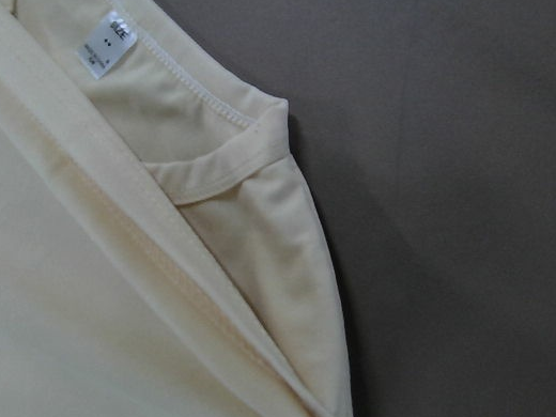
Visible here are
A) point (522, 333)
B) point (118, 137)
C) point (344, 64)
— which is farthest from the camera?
point (118, 137)

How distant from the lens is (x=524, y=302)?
0.165m

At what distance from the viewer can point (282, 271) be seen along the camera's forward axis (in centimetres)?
19.0

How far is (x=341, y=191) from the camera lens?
0.609 feet

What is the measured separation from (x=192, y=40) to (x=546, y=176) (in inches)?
5.71

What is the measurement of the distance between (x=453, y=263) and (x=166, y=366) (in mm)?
118

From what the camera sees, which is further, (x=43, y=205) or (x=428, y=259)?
(x=43, y=205)

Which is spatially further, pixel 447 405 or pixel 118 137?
pixel 118 137

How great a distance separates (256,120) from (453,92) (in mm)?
74

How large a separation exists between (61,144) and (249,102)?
0.087m

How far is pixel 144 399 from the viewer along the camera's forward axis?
8.03 inches

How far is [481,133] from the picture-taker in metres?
0.170

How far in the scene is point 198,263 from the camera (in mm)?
187

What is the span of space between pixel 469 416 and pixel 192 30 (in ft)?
0.595

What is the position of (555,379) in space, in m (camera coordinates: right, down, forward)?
(0.091, 0.056, 0.162)

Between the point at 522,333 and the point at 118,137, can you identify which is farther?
the point at 118,137

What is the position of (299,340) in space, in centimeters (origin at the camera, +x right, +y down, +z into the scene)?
(0.8, 4.9, 18.5)

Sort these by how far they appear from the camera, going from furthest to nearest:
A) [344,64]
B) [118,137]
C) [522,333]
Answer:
[118,137] → [344,64] → [522,333]

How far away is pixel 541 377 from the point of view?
16.3 centimetres

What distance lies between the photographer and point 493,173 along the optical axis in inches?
6.64

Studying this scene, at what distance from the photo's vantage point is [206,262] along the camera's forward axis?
188 mm

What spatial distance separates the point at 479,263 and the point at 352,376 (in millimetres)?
62

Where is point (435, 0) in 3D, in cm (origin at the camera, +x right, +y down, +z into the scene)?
(5.7, -7.5, 17.6)
